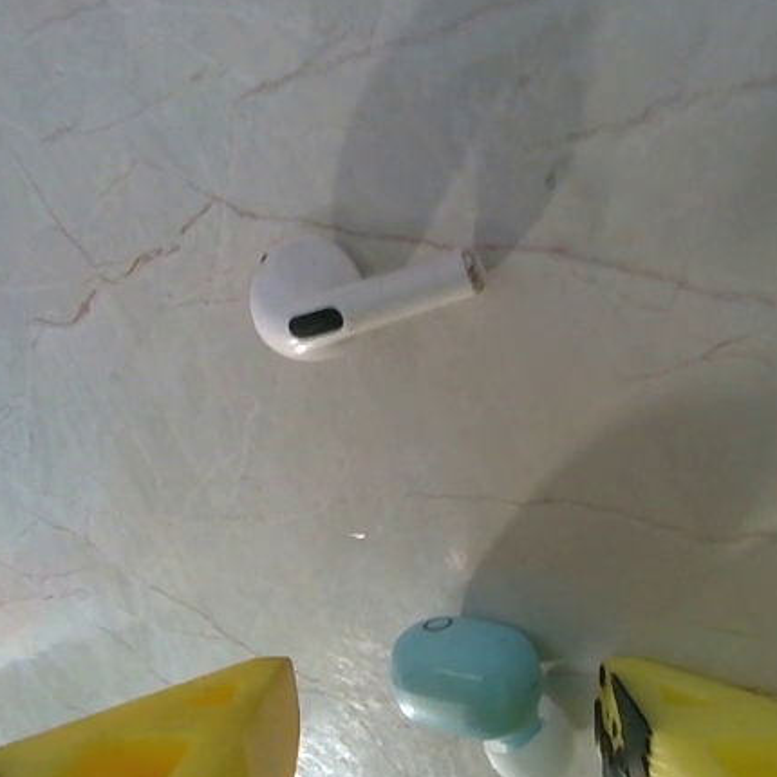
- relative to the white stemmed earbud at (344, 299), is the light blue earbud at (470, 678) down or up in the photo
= down
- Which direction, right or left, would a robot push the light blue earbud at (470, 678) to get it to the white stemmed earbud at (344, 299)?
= left
